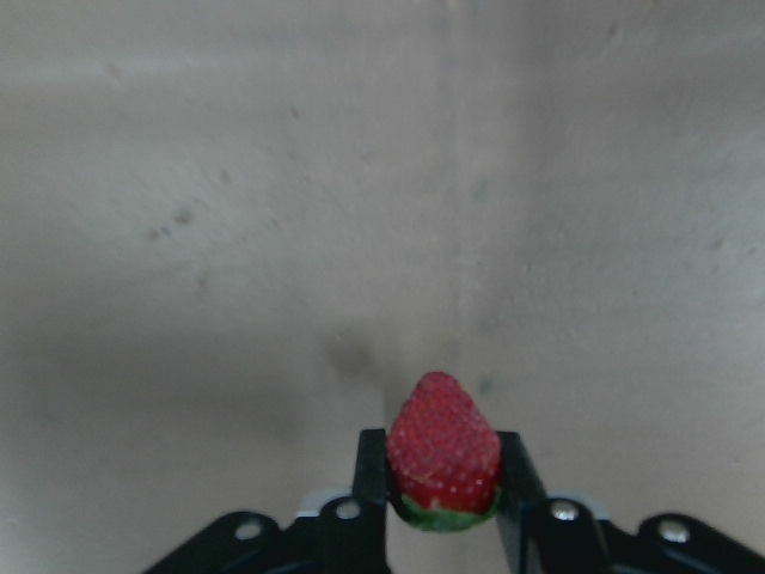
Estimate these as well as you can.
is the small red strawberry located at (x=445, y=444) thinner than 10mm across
no
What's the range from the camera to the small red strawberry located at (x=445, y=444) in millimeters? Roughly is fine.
roughly 135mm
